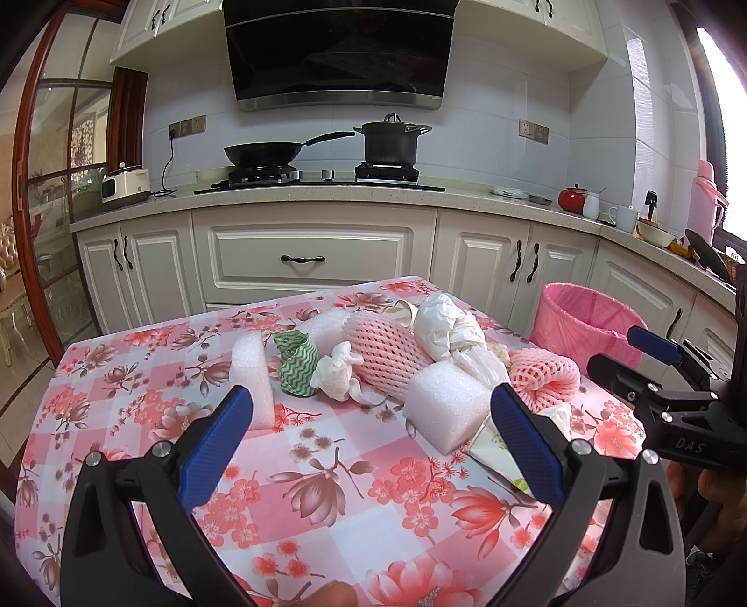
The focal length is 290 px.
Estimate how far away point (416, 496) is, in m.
0.206
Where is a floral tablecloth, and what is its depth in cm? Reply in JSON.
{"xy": [327, 490], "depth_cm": 20.8}
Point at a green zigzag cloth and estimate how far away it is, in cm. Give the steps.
Location: (297, 364)
Endpoints: (279, 366), (318, 360)
Size in the image = √((318 - 279)² + (366 - 360)²) = 39 px
True size ≈ 4.3 cm
Distance = focal length × true size / size in the image = 290 × 4.3 / 39 = 32.0 cm
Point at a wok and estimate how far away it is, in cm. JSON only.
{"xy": [262, 154], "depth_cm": 85.4}
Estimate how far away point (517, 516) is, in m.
0.177
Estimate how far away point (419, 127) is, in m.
0.815
